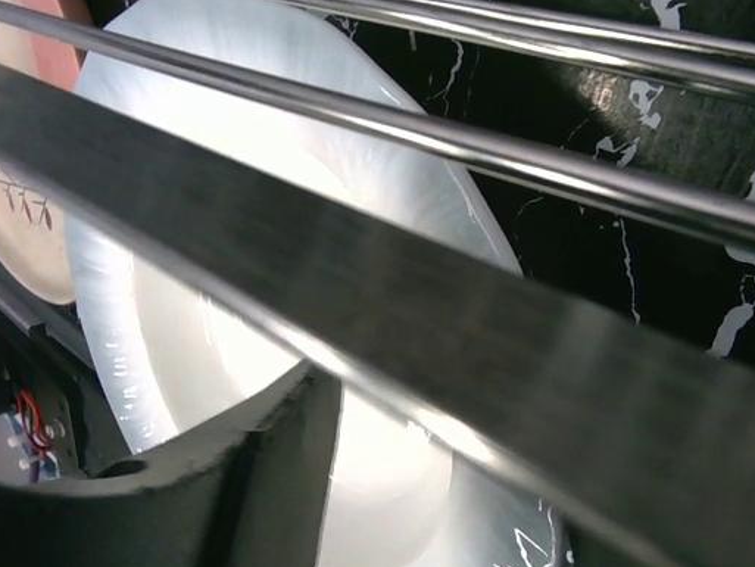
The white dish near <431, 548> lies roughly 5.0 cm from the fingertips.
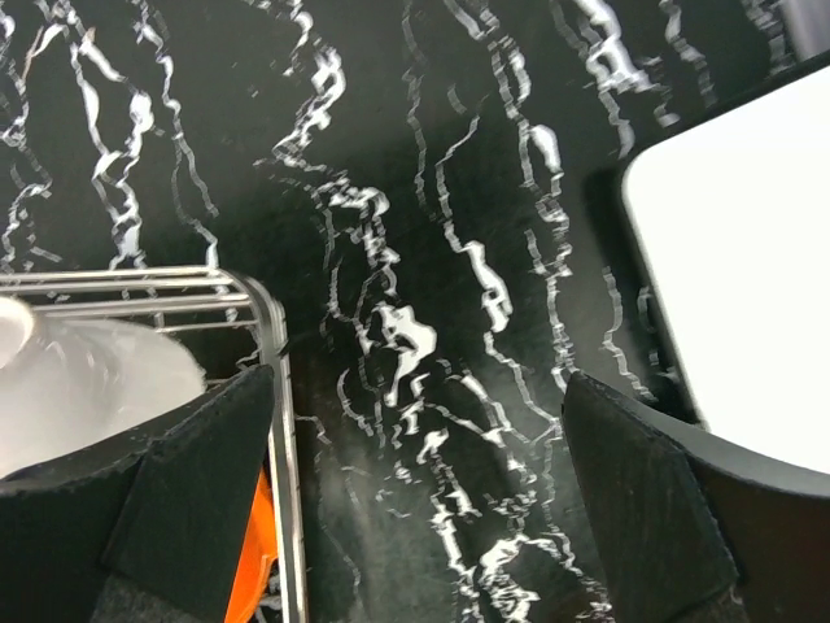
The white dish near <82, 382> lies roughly 12.2 cm from the fingertips.
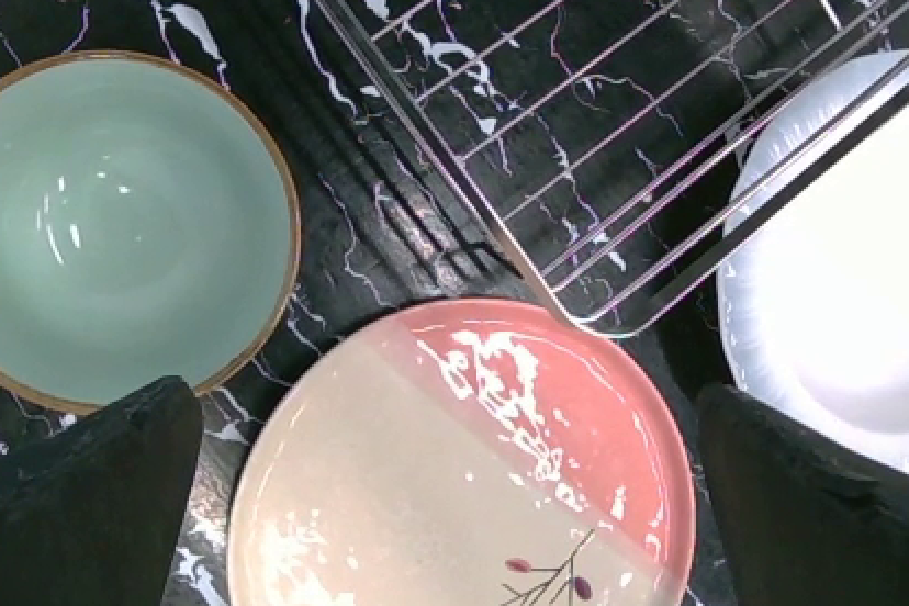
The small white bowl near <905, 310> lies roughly 34.8 cm from the fingertips.
